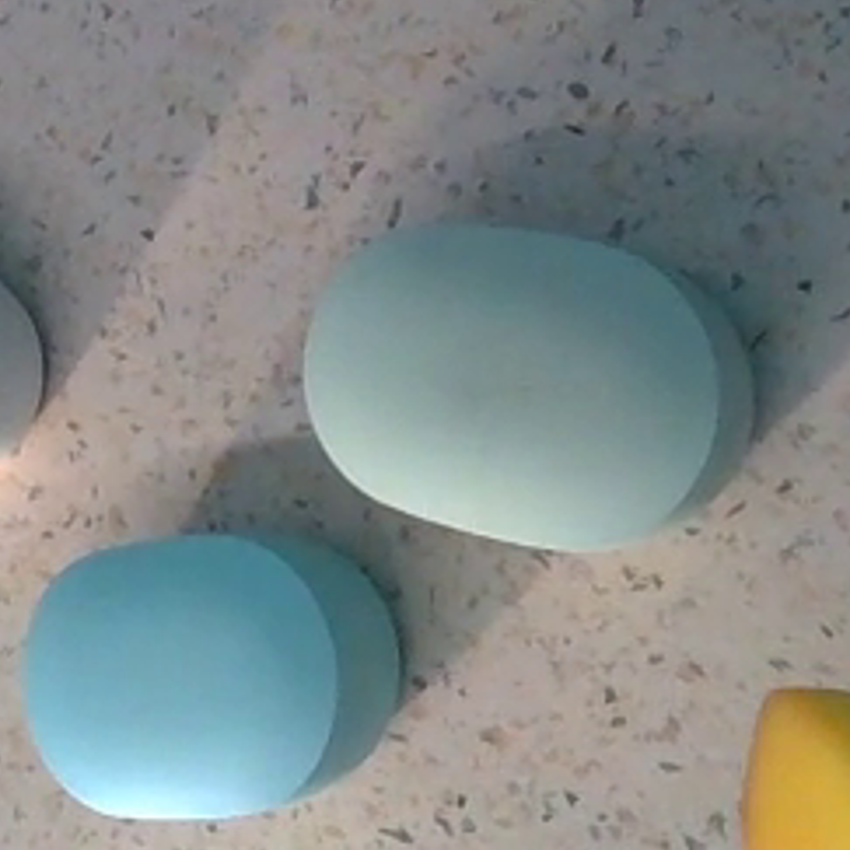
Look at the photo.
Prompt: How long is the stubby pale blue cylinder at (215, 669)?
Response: I'd guess 5.9 cm.

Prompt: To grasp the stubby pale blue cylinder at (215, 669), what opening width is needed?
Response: I'd put it at 3.9 cm.

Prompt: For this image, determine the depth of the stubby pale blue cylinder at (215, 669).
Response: Maybe 19.4 cm.

